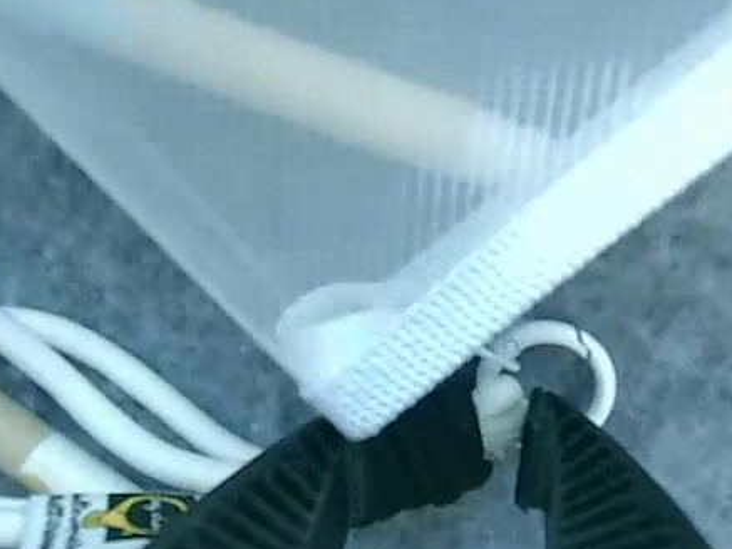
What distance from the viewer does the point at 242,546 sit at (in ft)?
0.305

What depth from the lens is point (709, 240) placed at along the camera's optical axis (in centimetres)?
13.1

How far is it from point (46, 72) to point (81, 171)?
18 millimetres

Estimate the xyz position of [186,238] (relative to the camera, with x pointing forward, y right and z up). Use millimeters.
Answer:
(142, -33, 7)

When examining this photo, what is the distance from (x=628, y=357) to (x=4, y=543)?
0.403ft

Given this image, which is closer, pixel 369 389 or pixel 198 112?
pixel 369 389

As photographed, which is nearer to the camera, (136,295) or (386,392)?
(386,392)

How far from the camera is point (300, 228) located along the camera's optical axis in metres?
0.138

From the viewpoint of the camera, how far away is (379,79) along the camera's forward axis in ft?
0.422

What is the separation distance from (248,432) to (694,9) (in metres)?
0.111

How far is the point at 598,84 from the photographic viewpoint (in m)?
0.122

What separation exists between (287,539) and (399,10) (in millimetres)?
83

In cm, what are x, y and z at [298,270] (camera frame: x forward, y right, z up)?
(14.0, -1.2, 0.1)

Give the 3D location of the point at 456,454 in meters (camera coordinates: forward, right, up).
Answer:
(0.121, 0.015, -0.029)

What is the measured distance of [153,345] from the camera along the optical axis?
0.490 ft

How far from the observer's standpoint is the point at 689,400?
14.0 cm

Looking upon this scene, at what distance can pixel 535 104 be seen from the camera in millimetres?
125

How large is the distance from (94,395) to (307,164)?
0.057 m

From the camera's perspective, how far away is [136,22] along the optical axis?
0.435 ft

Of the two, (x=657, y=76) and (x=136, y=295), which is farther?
(x=136, y=295)

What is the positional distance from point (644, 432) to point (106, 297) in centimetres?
10.6
